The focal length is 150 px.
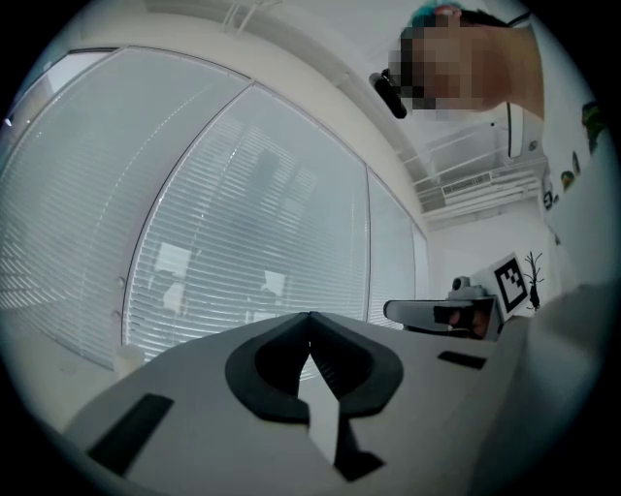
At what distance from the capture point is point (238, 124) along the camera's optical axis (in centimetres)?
52.1

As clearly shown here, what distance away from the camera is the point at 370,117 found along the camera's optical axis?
1640 millimetres

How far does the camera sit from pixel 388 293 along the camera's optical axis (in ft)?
3.485

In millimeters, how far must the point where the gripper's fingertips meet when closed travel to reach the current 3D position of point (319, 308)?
581

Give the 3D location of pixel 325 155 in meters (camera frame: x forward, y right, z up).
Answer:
(0.857, 0.095, 0.596)

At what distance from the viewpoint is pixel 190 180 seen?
394mm

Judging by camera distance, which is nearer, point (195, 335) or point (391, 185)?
point (195, 335)

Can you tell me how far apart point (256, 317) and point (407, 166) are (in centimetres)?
317.1

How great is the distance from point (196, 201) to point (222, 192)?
3.89 inches

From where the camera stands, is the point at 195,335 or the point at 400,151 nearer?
the point at 195,335

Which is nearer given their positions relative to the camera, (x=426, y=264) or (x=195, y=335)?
(x=195, y=335)

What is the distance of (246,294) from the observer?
46.7 centimetres

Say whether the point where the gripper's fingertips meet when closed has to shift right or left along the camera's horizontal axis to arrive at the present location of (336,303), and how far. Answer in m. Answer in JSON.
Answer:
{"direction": "right", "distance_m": 0.121}

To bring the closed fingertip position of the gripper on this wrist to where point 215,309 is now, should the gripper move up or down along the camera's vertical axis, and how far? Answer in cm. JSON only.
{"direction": "down", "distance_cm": 14.7}

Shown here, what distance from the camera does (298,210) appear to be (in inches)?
25.92

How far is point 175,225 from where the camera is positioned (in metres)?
0.355

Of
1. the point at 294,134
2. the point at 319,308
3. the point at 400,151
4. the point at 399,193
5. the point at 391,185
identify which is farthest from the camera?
the point at 400,151

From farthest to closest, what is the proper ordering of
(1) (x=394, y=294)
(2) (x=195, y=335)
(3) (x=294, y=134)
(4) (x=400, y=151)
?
1. (4) (x=400, y=151)
2. (1) (x=394, y=294)
3. (3) (x=294, y=134)
4. (2) (x=195, y=335)

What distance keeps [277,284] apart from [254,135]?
2.259ft

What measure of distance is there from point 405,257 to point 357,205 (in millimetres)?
912

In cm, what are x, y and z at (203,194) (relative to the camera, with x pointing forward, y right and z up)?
(42.0, -36.9, 18.1)

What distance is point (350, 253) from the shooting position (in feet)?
2.759

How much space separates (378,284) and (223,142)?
1214mm

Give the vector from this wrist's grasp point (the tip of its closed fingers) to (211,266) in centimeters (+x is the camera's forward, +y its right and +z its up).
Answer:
(30.1, -32.6, -1.1)

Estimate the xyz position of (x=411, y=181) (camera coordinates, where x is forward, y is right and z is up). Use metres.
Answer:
(2.428, 2.004, 1.301)

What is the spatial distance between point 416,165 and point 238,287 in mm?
3170

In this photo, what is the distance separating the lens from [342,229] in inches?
32.49
